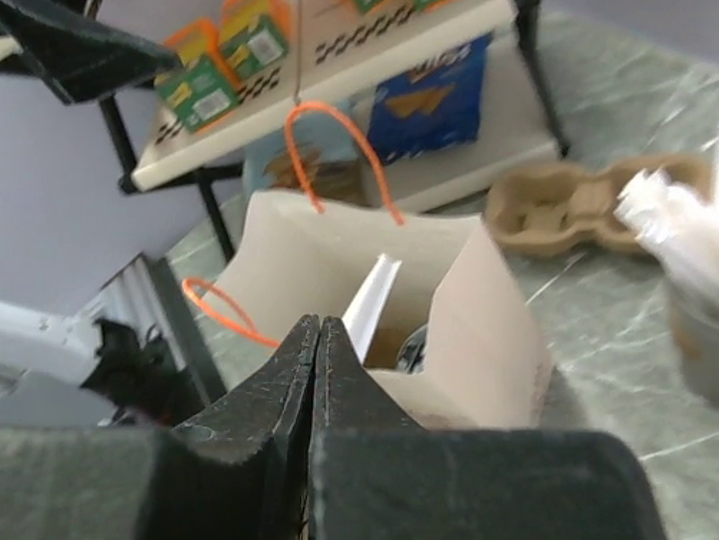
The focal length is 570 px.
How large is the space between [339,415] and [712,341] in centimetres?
41.0

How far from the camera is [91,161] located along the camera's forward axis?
2.769ft

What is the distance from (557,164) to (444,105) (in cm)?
19.1

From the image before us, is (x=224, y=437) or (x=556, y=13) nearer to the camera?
(x=224, y=437)

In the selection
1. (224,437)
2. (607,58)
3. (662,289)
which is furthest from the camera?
(607,58)

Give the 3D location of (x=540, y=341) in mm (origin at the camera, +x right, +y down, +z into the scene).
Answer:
(165, 65, 521)

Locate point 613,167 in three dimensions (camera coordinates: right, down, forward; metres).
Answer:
(0.263, -0.106, 0.587)

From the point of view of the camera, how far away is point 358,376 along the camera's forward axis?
10.0 cm

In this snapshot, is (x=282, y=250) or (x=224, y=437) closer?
(x=224, y=437)

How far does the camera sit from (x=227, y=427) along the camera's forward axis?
0.076 m

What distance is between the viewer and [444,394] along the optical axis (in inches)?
14.37

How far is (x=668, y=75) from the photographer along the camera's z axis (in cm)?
69.0

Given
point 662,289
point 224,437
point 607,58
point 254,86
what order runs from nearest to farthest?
point 224,437
point 662,289
point 254,86
point 607,58

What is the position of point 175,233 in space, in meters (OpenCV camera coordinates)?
(-0.325, -0.065, 0.989)

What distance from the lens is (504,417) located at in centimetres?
44.2

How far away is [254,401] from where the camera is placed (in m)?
0.087

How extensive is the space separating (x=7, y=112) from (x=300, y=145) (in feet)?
1.332

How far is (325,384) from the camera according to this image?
9.6cm

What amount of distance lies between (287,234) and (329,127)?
38.9cm

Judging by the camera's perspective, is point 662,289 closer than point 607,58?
Yes

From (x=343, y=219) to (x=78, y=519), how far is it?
0.418 meters

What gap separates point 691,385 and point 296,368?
0.504m

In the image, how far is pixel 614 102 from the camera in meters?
0.705
